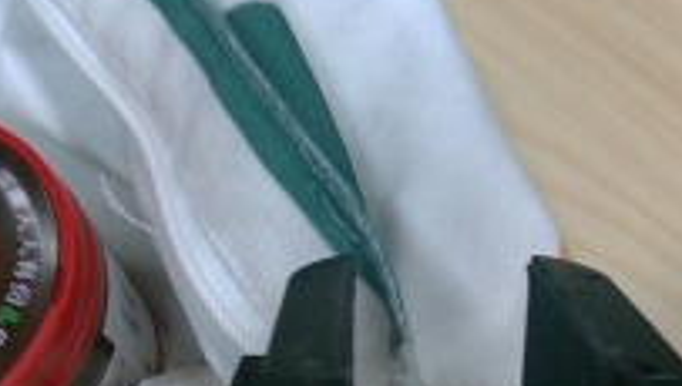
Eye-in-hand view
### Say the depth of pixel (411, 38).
18.3 cm

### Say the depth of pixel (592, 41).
24.9 cm

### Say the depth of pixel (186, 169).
12.2 cm

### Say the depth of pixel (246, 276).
11.7 cm

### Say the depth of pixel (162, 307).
19.5 cm

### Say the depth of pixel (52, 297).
12.3 cm

